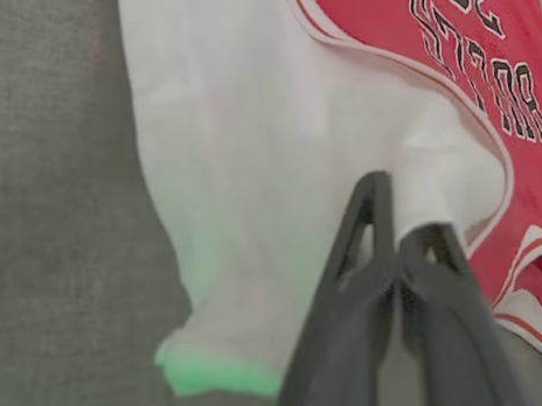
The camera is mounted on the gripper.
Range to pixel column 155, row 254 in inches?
7 inches

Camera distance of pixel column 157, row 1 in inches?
7 inches

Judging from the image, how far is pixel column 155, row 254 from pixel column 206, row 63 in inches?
2 inches

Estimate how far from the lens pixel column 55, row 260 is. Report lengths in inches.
6 inches

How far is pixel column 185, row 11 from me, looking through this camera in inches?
6 inches

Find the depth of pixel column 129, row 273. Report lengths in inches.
6 inches

